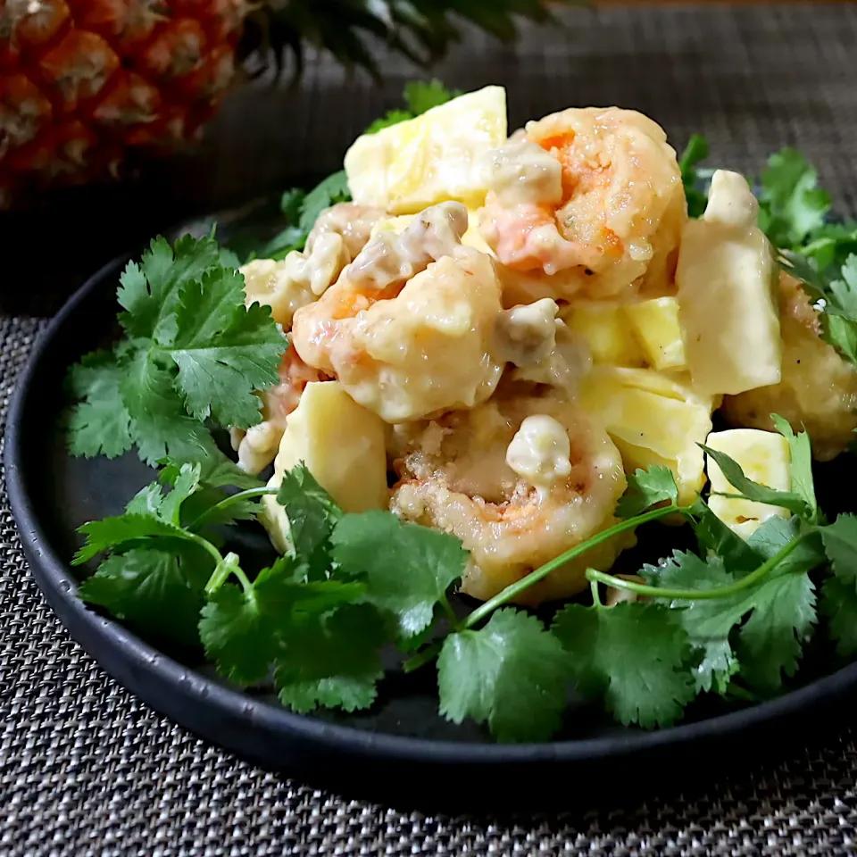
Q1. Any idea how far the pineapple chunk at <729, 293> is from the cilantro sprig at <176, 361> (millimetres)? Reply in plain English.
A1. Somewhere around 123 mm.

Q2. Give me the direct distance from the fried shrimp at <513, 489> to pixel <541, 178>. (in millimetres) Reply in plain English.
A2. ~68 mm

Q3. Camera-to-cilantro sprig at <176, 361> range (millimetres)? Reply in plain English.
A3. Maybe 337 mm.

Q4. Which object has the greater depth, the cilantro stem at <697, 592> or the pineapple chunk at <729, 293>? Reply in plain English.
A4. Probably the pineapple chunk.

